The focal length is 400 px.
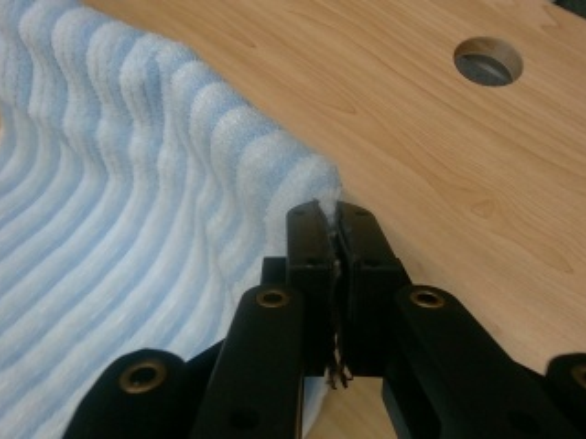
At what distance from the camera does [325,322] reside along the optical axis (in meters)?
0.08

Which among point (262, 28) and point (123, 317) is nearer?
point (123, 317)

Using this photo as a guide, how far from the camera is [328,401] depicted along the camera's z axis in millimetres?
204

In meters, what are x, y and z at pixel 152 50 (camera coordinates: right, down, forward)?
(-0.065, -0.079, 0.184)

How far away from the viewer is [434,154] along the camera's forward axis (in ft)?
0.86

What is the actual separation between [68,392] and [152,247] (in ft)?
0.28

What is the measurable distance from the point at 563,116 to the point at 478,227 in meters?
0.11

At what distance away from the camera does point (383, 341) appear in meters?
0.08

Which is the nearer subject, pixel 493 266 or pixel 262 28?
pixel 493 266

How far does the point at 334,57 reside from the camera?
300 mm

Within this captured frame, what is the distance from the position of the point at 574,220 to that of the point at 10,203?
1.155 feet

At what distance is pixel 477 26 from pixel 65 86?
294 mm

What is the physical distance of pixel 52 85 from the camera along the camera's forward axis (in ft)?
0.71

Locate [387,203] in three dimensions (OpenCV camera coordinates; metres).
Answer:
(0.058, -0.010, 0.249)

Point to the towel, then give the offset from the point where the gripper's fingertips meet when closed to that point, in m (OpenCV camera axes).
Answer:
[129,200], offset (-0.107, -0.018, 0.128)

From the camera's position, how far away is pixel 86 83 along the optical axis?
0.20 metres

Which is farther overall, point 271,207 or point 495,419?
point 271,207

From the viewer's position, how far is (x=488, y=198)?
0.25 metres
